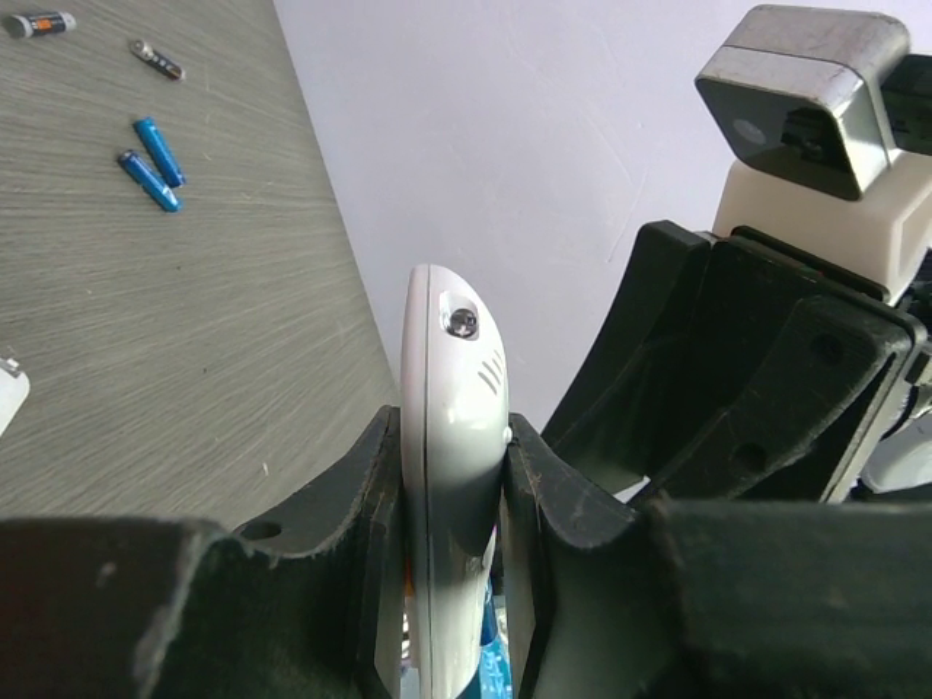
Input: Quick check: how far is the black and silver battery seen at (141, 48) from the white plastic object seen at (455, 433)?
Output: 39.8 centimetres
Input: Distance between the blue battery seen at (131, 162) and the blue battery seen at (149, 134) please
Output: 3.3 centimetres
